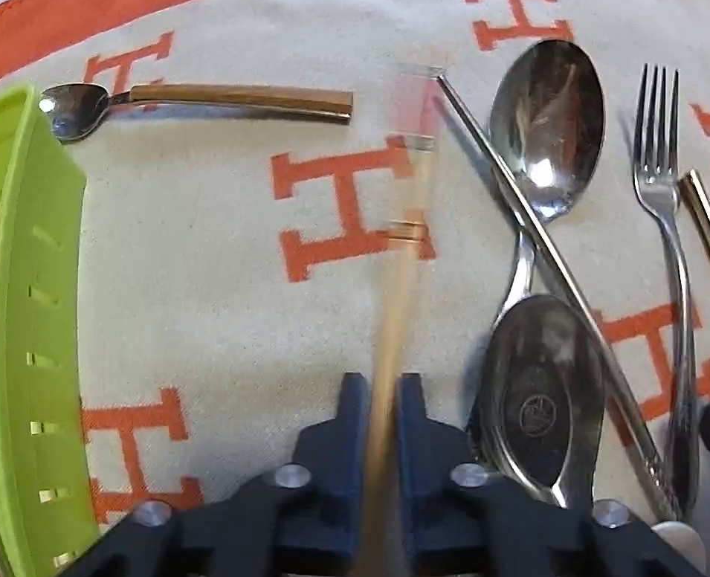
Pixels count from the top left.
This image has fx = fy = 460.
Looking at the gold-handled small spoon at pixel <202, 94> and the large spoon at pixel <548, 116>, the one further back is the gold-handled small spoon.
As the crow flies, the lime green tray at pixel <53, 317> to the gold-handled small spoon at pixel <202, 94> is 3.7 inches.
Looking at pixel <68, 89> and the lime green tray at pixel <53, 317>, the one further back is pixel <68, 89>.
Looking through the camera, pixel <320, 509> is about 3.1 inches away.
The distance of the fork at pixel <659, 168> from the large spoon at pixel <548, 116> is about 2.1 inches.
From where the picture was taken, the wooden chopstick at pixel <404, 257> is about 5.5 inches away.
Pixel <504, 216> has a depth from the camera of 5.6 inches.
